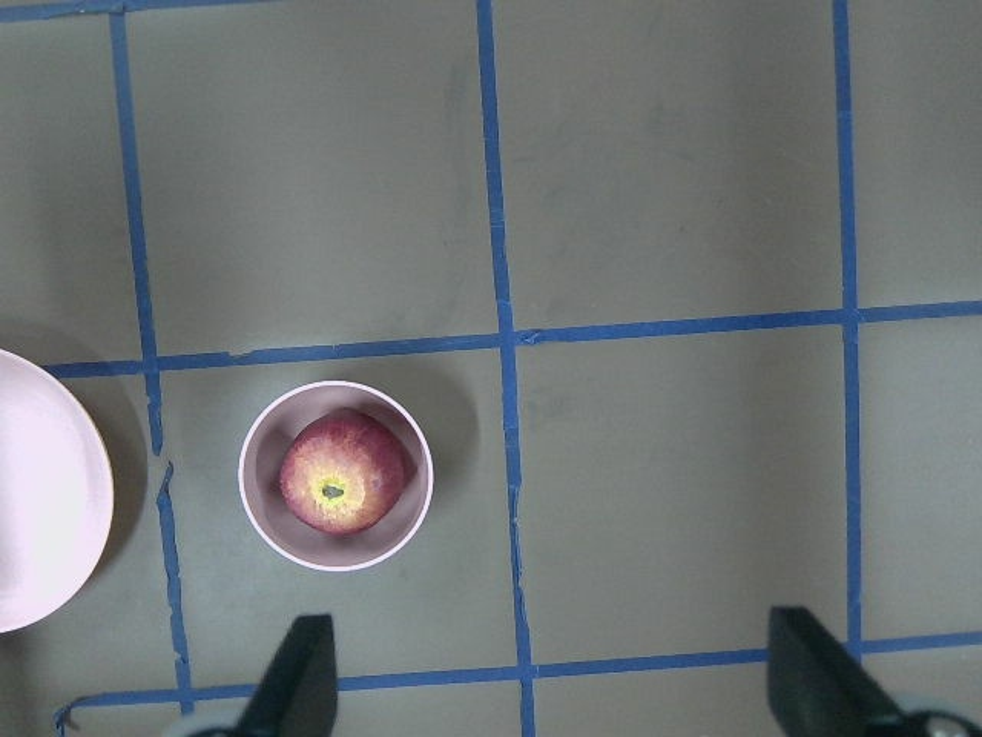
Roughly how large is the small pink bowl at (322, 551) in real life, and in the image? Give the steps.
Physical size ≈ 12.3 cm
Edges: (238, 475), (431, 475)
Apparent size = 431 - 238 = 193 px
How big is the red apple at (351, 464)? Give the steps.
Physical size ≈ 7.9 cm
Edges: (299, 517), (388, 428)
Apparent size = sqrt((388 - 299)^2 + (517 - 428)^2) = 126 px
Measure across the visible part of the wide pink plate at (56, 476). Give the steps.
Physical size ≈ 15.3 cm
Edges: (56, 381), (56, 608)
Apparent size = 608 - 381 = 227 px
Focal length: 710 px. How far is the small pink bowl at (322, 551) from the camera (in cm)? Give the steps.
Depth = focal length * physical size / apparent size = 710 * 12.3 / 193 = 45.2 cm
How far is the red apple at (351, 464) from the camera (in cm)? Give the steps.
Depth = focal length * physical size / apparent size = 710 * 7.9 / 126 = 44.5 cm
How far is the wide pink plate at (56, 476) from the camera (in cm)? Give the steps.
Depth = focal length * physical size / apparent size = 710 * 15.3 / 227 = 47.9 cm
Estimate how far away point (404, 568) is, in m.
0.508
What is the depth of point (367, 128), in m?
0.473
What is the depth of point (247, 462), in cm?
45.6
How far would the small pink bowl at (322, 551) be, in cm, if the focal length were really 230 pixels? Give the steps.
Depth = focal length * physical size / apparent size = 230 * 12.3 / 193 = 14.7 cm
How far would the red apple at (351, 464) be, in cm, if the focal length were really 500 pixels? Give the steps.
Depth = focal length * physical size / apparent size = 500 * 7.9 / 126 = 31.3 cm
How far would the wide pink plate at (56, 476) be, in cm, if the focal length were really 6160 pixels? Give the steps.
Depth = focal length * physical size / apparent size = 6160 * 15.3 / 227 = 415.2 cm
